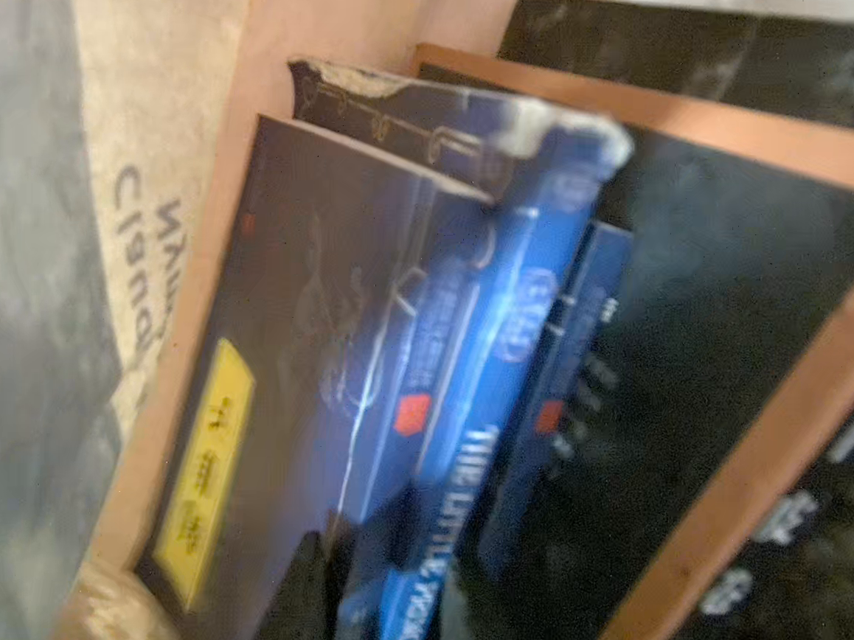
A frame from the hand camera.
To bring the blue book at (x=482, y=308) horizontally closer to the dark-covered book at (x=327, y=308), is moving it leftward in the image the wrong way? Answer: no
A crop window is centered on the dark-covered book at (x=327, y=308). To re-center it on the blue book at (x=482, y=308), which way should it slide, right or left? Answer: right
